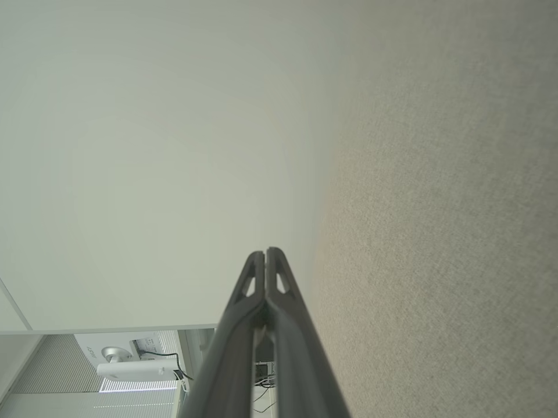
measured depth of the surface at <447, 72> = 17.7cm
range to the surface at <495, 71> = 14.6cm
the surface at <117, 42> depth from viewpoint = 42.8cm
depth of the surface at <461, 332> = 15.9cm
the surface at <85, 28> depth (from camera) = 41.7cm
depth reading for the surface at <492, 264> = 14.3cm
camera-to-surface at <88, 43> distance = 42.4cm
